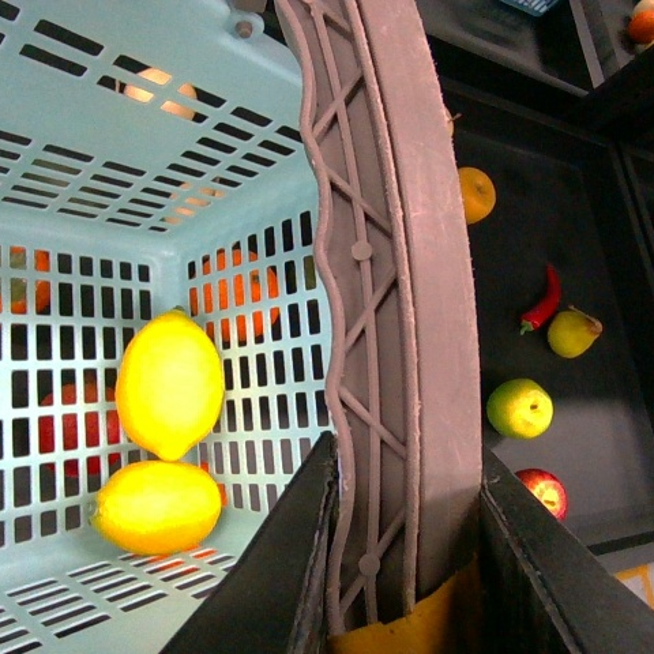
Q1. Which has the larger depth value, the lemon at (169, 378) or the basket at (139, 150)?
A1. the lemon

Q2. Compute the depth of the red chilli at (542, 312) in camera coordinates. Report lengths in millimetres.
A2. 833mm

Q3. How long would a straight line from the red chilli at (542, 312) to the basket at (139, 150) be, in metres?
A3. 0.699m

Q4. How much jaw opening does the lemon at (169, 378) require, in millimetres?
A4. 69mm

